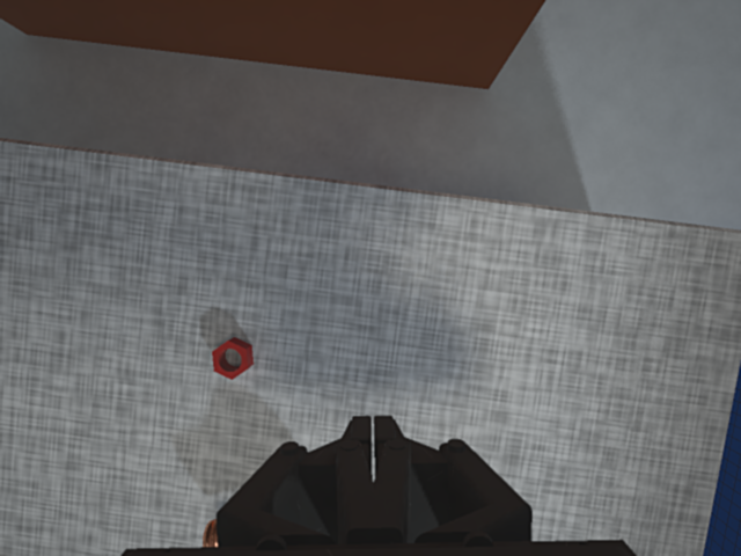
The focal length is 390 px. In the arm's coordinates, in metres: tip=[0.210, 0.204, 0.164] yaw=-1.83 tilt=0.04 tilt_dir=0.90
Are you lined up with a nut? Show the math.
Nut: pixel (225, 365)
Spot straight below the gripper: (376, 382)
Error right in the picture ≈ -0.071 m
Error up in the picture ≈ 0.010 m
Picture right, in the arm's axes = (cos(yaw), sin(yaw)) = (cos(-1.83), sin(-1.83)) = (-0.256, -0.967)
Picture up, in the arm's axes = (-sin(yaw), cos(yaw)) = (0.967, -0.256)
Move = error right · picture right + error up · picture up = -0.071 · (-0.256, -0.967) + 0.010 · (0.967, -0.256) = (0.028, 0.066) m
Goal = tip + move = (0.210, 0.204) + (0.028, 0.066) = (0.238, 0.270) m
Distance to move = √(0.028² + 0.066²) = 0.072 m
Lined up (within 0.02 m)? 0.072 ≥ 0.02, so no
